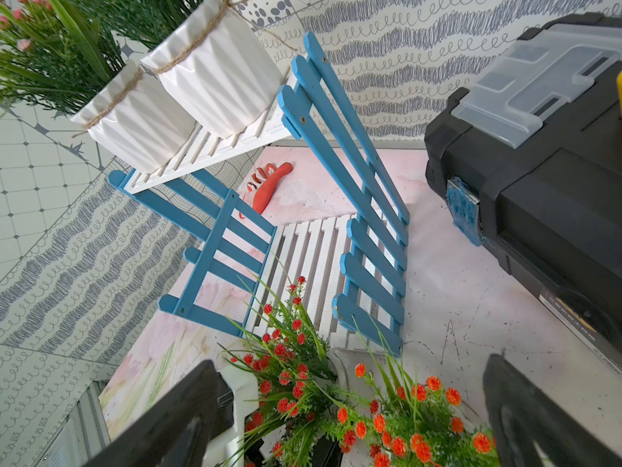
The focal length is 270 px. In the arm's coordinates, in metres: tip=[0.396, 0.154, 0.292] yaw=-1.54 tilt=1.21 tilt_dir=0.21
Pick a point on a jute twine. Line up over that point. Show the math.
Jute twine: at (232, 5)
Where the gripper would land: (438, 422)
Offset right in the image ≈ -0.068 m
Offset up in the image ≈ 0.246 m
Image right, in the arm's axes = (cos(yaw), sin(yaw)) = (cos(-1.54), sin(-1.54)) = (0.031, -1.000)
Image up, in the arm's axes = (-sin(yaw), cos(yaw)) = (1.000, 0.031)
Move = offset right * image right + offset up * image up = -0.068 * (0.031, -1.000) + 0.246 * (1.000, 0.031) = (0.244, 0.076) m
Goal = tip + move = (0.396, 0.154) + (0.244, 0.076) = (0.640, 0.230) m
Distance to move = sqrt(0.244^2 + 0.076^2) = 0.256 m
Lined up to begin with (within 0.02 m)? 0.256 >= 0.02, so no
